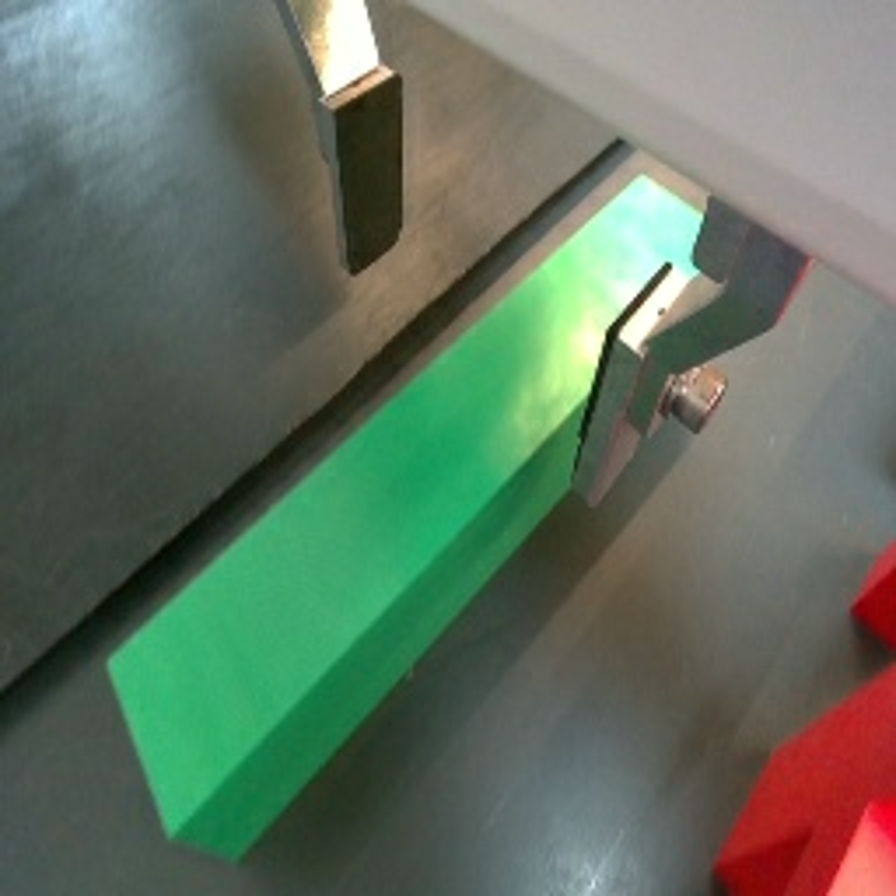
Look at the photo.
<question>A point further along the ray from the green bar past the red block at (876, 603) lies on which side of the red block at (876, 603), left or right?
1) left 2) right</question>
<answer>2) right</answer>
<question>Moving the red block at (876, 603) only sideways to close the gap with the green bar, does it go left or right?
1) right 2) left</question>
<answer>2) left</answer>
